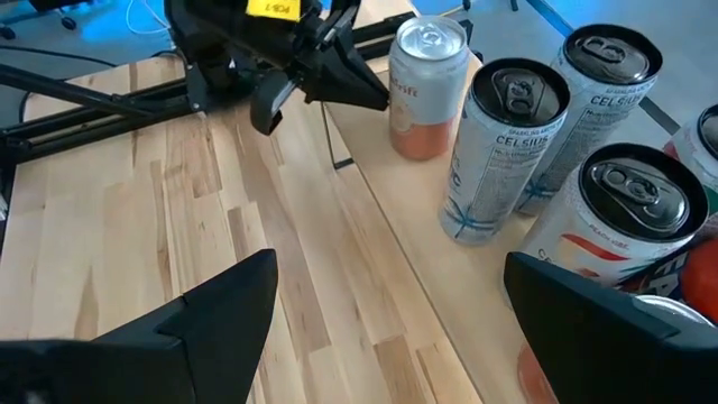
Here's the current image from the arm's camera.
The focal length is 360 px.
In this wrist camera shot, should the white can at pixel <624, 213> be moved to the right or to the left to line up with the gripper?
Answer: left
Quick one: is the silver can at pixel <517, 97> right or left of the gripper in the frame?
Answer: right
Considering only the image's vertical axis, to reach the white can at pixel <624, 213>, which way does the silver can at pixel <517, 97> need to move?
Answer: down
